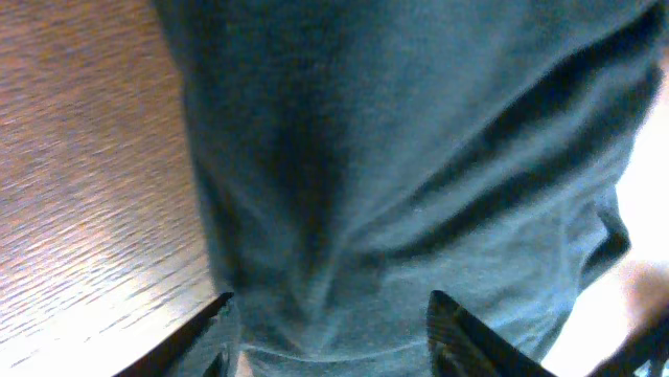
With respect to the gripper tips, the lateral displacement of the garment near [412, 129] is 3.2 cm right.
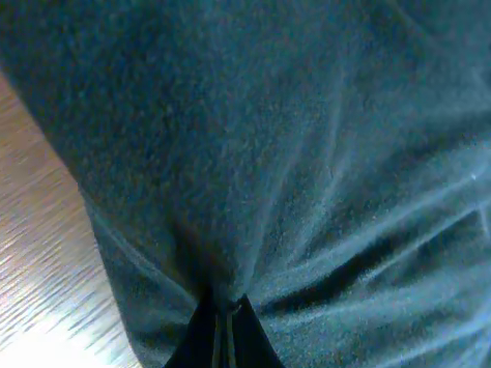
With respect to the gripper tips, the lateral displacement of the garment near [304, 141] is 3.3 cm right.
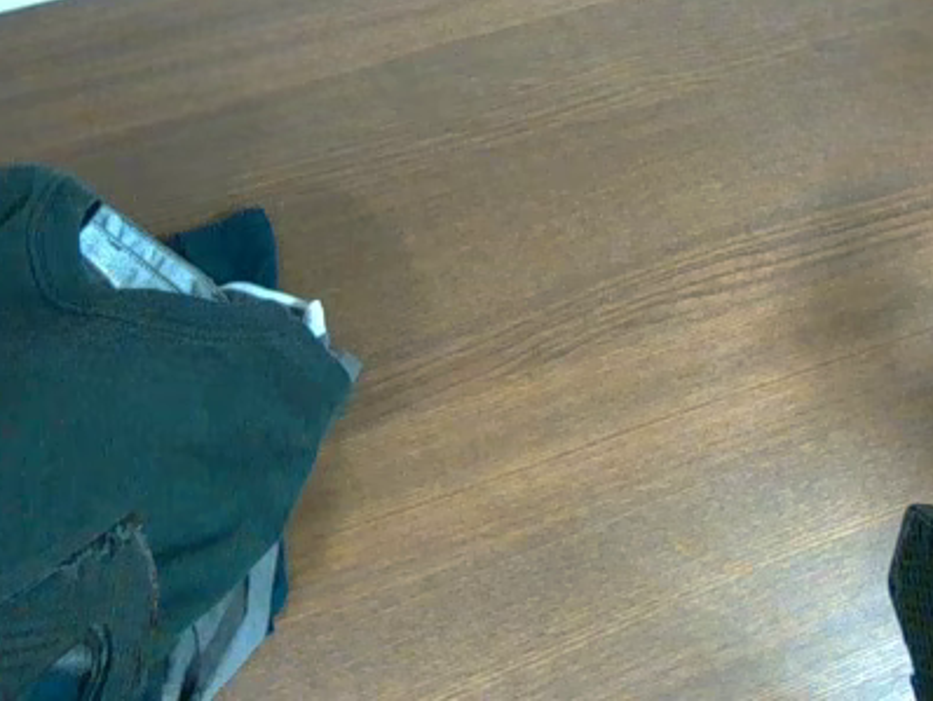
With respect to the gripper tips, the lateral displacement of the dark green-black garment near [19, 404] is 23.8 cm left.
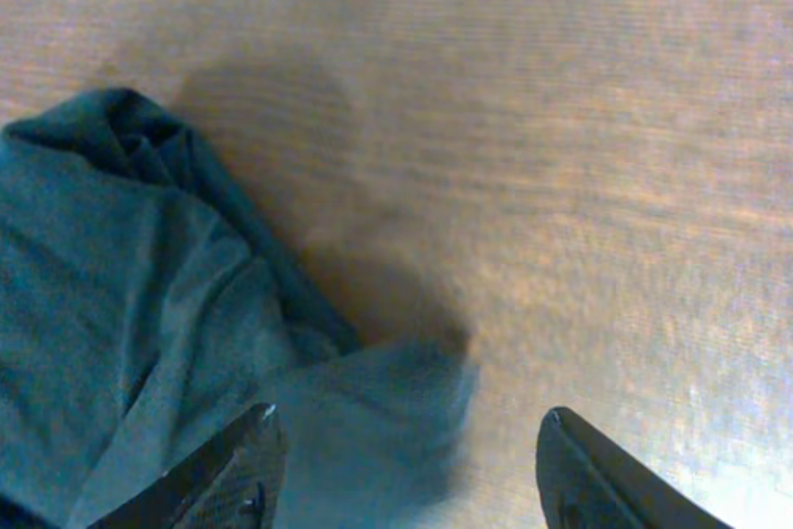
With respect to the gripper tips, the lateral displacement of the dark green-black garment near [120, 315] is 10.7 cm left.
